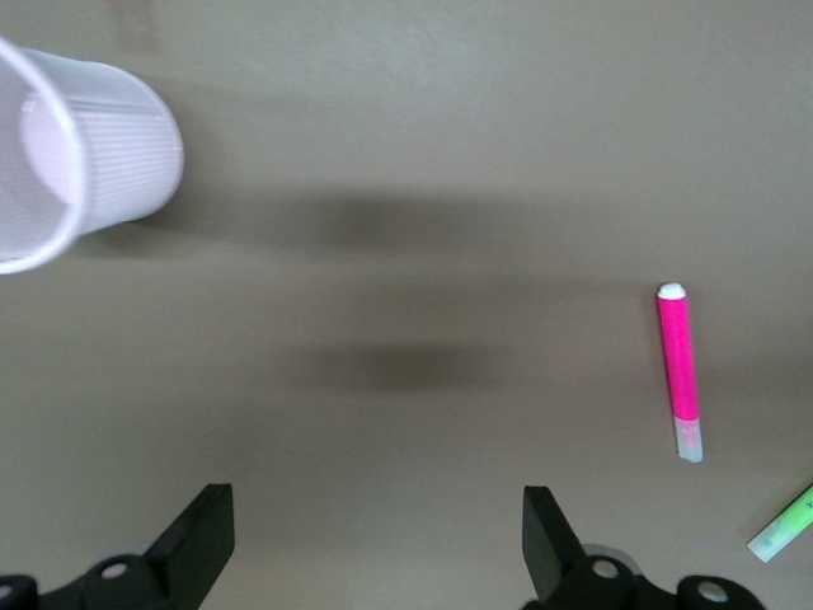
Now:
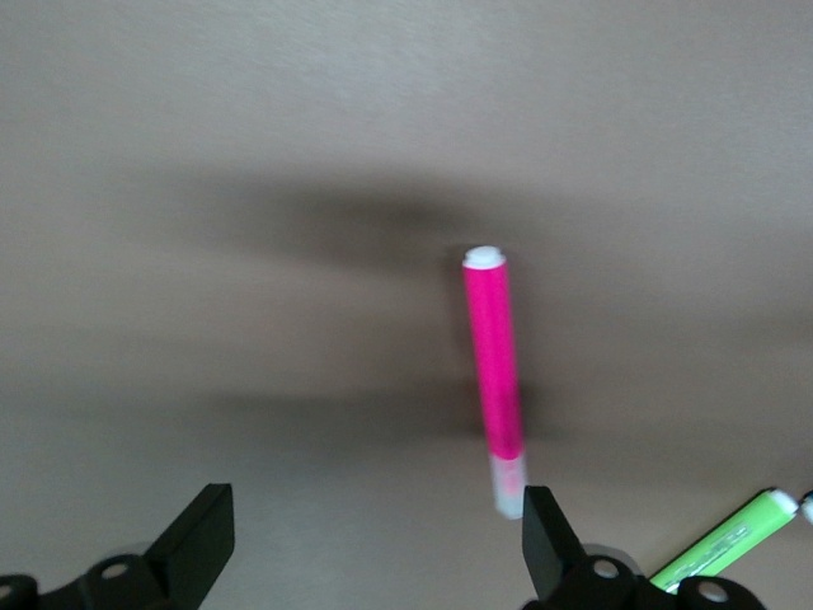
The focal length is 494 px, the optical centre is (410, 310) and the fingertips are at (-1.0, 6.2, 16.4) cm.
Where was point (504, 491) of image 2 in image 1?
[686, 443]
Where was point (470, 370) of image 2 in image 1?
[661, 367]
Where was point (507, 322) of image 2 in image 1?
[688, 331]
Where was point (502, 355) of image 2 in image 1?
[686, 353]
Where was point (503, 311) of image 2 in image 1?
[686, 325]
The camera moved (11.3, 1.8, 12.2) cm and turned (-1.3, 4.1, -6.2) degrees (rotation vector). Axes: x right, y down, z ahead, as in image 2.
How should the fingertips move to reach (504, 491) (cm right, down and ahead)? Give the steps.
Match in image 1: (686, 443)
Lens distortion: small
Corrected for the turn = (686, 443) rotated by (1.3, -4.1, 6.2) degrees = (625, 453)
Disparity in x = 625 - 504 = 121 px
Pixels from centre = 625 - 410 = 215 px
Depth = (focal length · move right - pixels from centre · move ahead) / disparity = (494 · 11.3 - 215 · 12.2) / 121 = (5582.2 - 2623) / 121 = 2959.2 / 121 = 24.5 cm
Right of the camera = (x - centre x) · depth / focal length = (504 - 410) · 24.5 / 494 = 4.7 cm
Down from the camera = (y - centre y) · depth / focal length = (491 - 310) · 24.5 / 494 = 9.0 cm
From the fingertips = (right, down, depth) - fingertips = (4.7, 9.0, 24.5) - (-1.0, 6.2, 16.4) = (5.7, 2.8, 8.1) cm
Between the fingers? no
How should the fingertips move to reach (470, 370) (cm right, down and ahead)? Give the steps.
Match in image 1: (661, 367)
Lens distortion: small
Corrected for the turn = (661, 367) rotated by (1.3, -4.1, 6.2) degrees = (611, 378)
Disparity in x = 611 - 470 = 141 px
Pixels from centre = 611 - 410 = 201 px
Depth = (focal length · move right - pixels from centre · move ahead) / disparity = (494 · 11.3 - 201 · 12.2) / 141 = (5582.2 - 2452.2) / 141 = 3130 / 141 = 22.2 cm
Right of the camera = (x - centre x) · depth / focal length = (470 - 410) · 22.2 / 494 = 2.7 cm
Down from the camera = (y - centre y) · depth / focal length = (370 - 310) · 22.2 / 494 = 2.7 cm
From the fingertips = (right, down, depth) - fingertips = (2.7, 2.7, 22.2) - (-1.0, 6.2, 16.4) = (3.7, -3.5, 5.8) cm
Between the fingers? no
